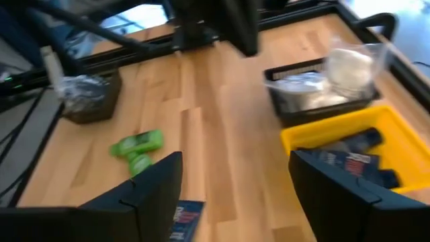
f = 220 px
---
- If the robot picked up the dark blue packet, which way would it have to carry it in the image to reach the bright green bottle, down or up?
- Up.
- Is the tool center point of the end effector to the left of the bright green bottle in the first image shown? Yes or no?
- No.
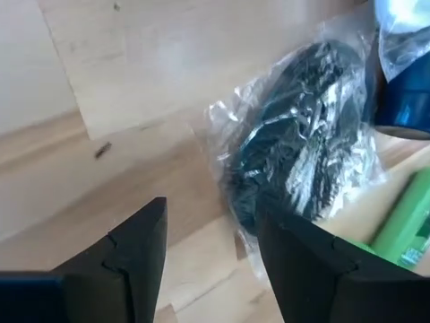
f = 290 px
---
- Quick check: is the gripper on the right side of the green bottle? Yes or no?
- No.
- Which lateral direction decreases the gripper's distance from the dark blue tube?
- Right.
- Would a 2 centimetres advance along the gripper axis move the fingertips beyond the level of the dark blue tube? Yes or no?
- No.
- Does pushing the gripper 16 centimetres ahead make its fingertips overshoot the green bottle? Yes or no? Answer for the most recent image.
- Yes.
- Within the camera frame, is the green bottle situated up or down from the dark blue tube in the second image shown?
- Down.
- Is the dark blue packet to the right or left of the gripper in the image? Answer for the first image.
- Left.
